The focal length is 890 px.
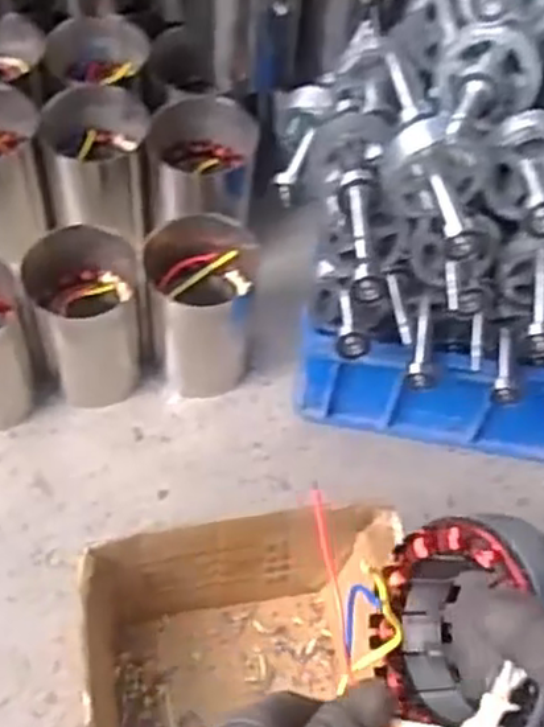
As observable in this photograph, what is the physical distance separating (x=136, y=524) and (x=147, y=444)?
0.099 metres

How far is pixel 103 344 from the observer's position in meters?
0.952

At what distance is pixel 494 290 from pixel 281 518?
279 mm

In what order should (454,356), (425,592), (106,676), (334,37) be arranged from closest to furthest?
1. (425,592)
2. (106,676)
3. (454,356)
4. (334,37)

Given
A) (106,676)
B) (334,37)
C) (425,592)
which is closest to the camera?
(425,592)

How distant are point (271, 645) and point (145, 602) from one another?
12.9 centimetres

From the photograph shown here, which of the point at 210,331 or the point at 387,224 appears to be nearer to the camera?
the point at 387,224

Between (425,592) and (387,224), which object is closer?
(425,592)

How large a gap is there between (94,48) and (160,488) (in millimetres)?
543

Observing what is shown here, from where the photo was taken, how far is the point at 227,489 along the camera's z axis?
96.0cm

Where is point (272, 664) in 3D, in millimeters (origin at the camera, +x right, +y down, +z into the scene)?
(2, 287, 825)

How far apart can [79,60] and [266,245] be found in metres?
0.316

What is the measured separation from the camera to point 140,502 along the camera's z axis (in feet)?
3.068

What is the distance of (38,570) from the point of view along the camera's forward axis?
34.37 inches

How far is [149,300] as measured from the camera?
95.1cm

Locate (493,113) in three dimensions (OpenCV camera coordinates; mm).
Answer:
(167, -186, 750)

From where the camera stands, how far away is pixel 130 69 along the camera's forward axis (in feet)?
3.734

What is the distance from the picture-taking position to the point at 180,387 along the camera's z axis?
1.023 metres

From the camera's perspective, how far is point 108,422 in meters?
0.982

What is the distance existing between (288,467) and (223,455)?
0.237 feet

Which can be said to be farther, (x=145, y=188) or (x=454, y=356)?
(x=145, y=188)

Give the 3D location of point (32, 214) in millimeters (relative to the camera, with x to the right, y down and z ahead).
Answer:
(-286, -173, 1084)

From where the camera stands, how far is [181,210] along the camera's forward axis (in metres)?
1.053
